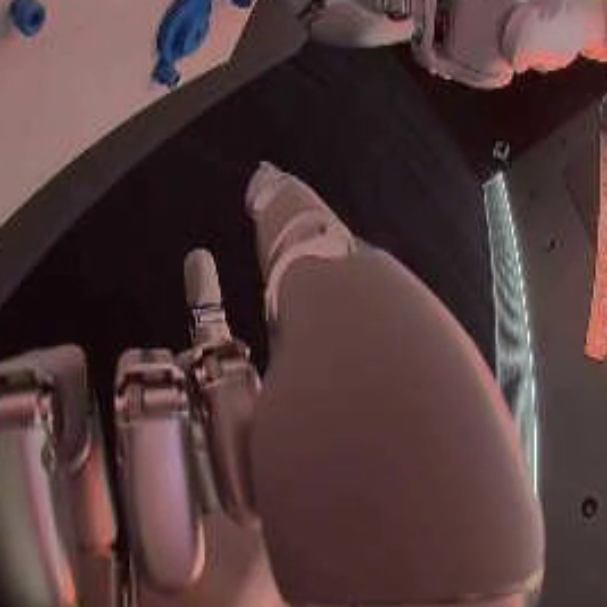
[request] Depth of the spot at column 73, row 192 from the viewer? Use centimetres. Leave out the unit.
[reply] 25.2
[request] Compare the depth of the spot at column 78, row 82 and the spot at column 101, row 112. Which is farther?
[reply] spot at column 101, row 112
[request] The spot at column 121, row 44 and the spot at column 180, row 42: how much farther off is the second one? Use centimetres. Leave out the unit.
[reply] 4.6
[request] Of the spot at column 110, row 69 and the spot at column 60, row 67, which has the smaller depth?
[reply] spot at column 60, row 67
